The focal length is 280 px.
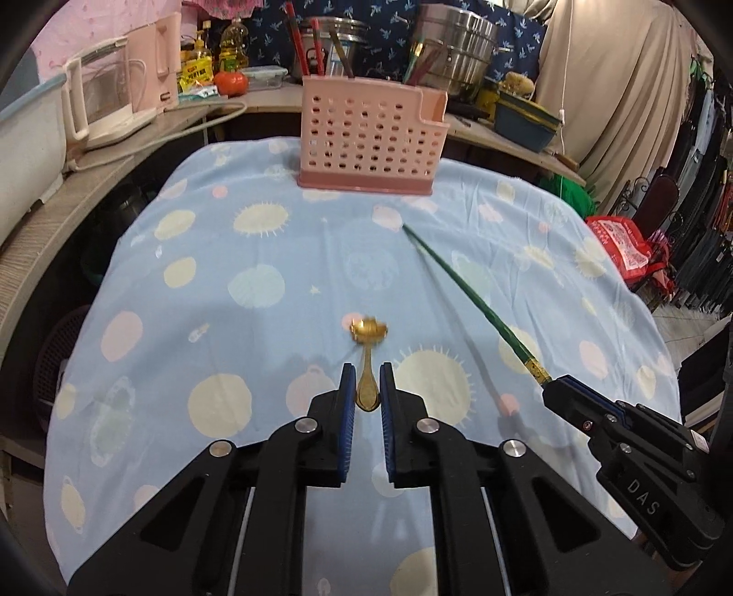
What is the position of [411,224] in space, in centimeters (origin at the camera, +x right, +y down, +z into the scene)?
(5.0, -8.2, 30.8)

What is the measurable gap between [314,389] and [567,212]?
49.6 centimetres

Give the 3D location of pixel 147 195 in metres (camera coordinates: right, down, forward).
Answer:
(-0.492, -0.227, 0.458)

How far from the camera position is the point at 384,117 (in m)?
0.281

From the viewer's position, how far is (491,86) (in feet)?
2.442

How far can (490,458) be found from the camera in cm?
6.7

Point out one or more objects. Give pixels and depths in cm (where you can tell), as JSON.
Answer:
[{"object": "gold spoon", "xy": [368, 339], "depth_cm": 20.6}, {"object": "blue spotted cloth", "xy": [257, 284], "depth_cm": 22.6}, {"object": "red bag", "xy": [623, 248]}, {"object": "basket", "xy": [371, 138], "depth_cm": 29.9}, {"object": "pink-and-clear kettle", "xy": [115, 106]}, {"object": "blue tub", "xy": [527, 122], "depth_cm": 59.5}]

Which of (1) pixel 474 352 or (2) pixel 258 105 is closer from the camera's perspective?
(1) pixel 474 352

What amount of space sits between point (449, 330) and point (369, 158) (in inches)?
9.03

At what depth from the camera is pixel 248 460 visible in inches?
2.61

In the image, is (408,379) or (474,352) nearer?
(408,379)

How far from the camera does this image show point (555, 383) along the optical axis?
133 millimetres

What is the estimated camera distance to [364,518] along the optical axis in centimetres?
12.8

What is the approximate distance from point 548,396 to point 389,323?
5.16 inches

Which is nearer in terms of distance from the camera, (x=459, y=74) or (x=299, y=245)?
(x=299, y=245)

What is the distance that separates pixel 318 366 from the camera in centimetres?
19.0

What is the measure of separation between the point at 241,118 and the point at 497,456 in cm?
83.8

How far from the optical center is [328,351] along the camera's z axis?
199mm
